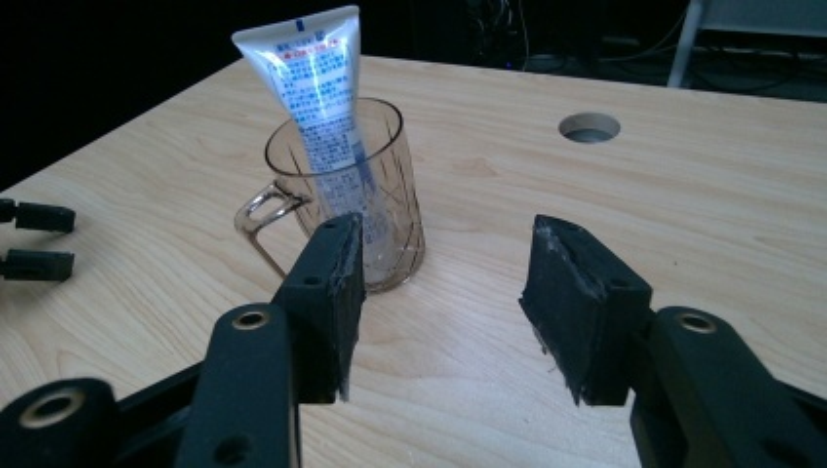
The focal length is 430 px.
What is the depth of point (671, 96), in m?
0.377
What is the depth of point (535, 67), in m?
1.864
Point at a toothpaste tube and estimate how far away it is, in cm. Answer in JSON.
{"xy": [299, 53], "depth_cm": 20.8}
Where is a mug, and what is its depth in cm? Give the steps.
Location: (369, 188)
Endpoints: (237, 216), (414, 187)
Apparent span = √((414 − 237)² + (216 − 187)²) = 179 px
Actual span ≈ 9.7 cm
Distance = focal length × actual span ÷ apparent span = 430 × 9.7 ÷ 179 = 23.3 cm
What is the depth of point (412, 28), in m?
1.395
